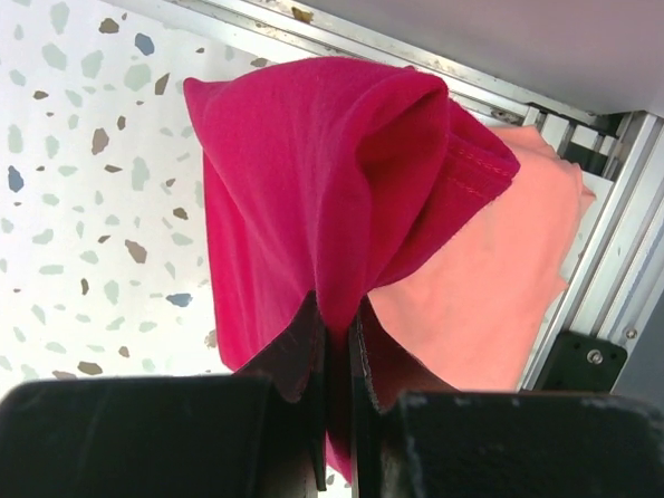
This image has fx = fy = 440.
camera distance: the surface at (472, 202) less than the metal rail at pixel (624, 199)? yes
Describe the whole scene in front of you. I'm looking down at a white surface speckled with grey, brown and bluish chips, with my black gripper closed on a dark pink cloth. A peach-coloured cloth lies partly beneath it, to the right. Metal rails run along the top and right side, with a black bracket near the lower right.
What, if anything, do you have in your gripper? A dark pink piece of cloth.
Compared with the surface at (456, 1), is the surface at (157, 199) closer to the camera? no
The surface at (390, 161) or the surface at (131, 230), which one's closer? surface at (390, 161)
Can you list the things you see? I see two pieces of fabric, a speckled white surface, metal rails, a black bracket with a screw, a plain grey surface at the edge and my own black gripper.
